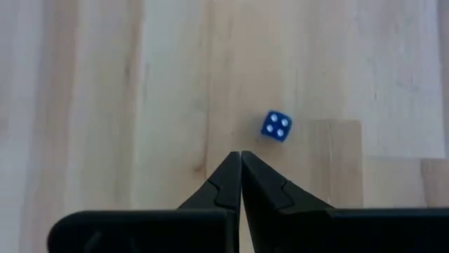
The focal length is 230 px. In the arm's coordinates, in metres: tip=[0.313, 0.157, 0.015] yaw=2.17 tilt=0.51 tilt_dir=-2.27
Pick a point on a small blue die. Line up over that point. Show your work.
Small blue die: at (277, 126)
Spot straight below the gripper: (247, 163)
Gap right in the picture ≈ 0.016 m
Gap up in the picture ≈ 0.020 m
Picture right, in the arm's axes = (cos(yaw), sin(yaw)) = (cos(2.17), sin(2.17)) = (-0.564, 0.826)
Picture up, in the arm's axes = (-sin(yaw), cos(yaw)) = (-0.826, -0.564)
Move = gap right × picture right + gap up × picture up = 0.016 × (-0.564, 0.826) + 0.020 × (-0.826, -0.564) = (-0.026, 0.002) m
Target = tip + move = (0.313, 0.157) + (-0.026, 0.002) = (0.287, 0.159) m
Distance to move = √((-0.026)² + 0.002²) = 0.026 m
Lined up before moving (within 0.02 m)? 0.026 ≥ 0.02, so no
